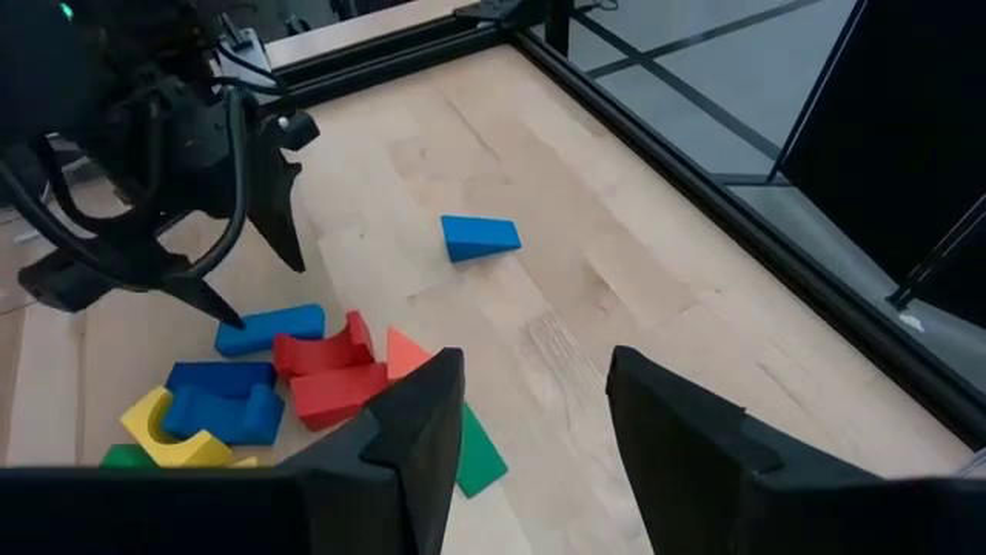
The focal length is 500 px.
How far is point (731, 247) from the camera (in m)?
0.394
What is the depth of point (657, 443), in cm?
8.2
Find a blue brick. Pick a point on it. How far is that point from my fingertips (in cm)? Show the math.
Where the fingertips would meet: at (546, 364), depth ≈ 10.9 cm
Blue brick: at (271, 326), depth ≈ 35.5 cm
Forward = object depth - fingertip depth = 35.5 - 10.9 = 24.6 cm
Right of the fingertips ≈ -17.2 cm
Down from the fingertips ≈ 1.5 cm
Straight-line distance = sqrt(forward^2 + right^2 + down^2) = sqrt(24.6^2 + (-17.2)^2 + 1.5^2) = 30.1 cm
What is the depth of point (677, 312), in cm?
36.0
